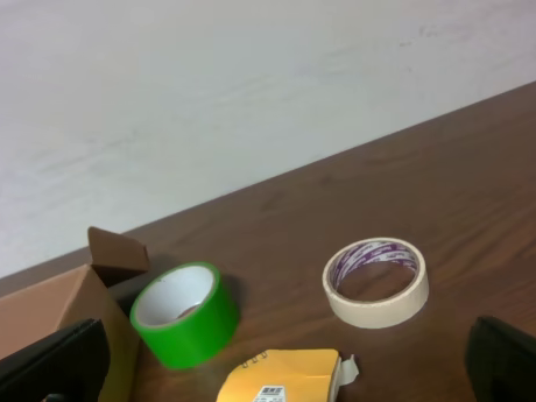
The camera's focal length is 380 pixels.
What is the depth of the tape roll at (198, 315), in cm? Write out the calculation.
Actual span ≈ 8.2 cm
Edge pixels: (142, 338), (228, 295)
Span in the image = √((228 − 142)² + (338 − 295)²) = 96 px
Distance from the camera = focal length × actual span ÷ span in the image = 380 × 8.2 ÷ 96 = 32.5 cm
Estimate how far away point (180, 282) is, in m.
0.388
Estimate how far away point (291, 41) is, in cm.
54.3
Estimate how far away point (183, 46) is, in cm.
52.7
